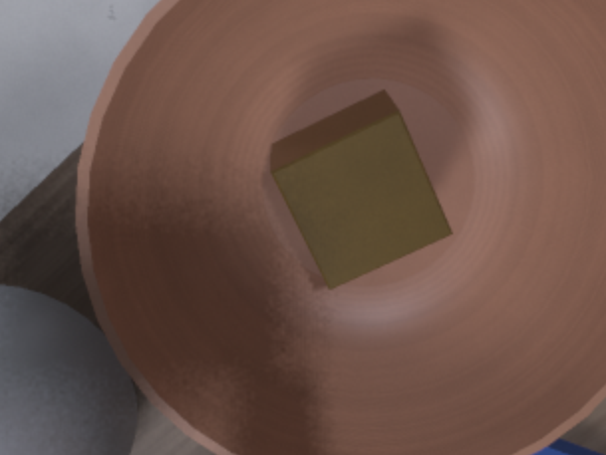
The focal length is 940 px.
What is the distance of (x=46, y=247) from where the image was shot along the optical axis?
297mm

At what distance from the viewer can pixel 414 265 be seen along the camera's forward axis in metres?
0.30

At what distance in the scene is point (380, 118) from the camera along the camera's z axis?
0.25 meters

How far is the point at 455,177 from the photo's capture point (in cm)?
29.0

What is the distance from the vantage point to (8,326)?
0.27 metres

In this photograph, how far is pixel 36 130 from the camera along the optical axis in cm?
28.7
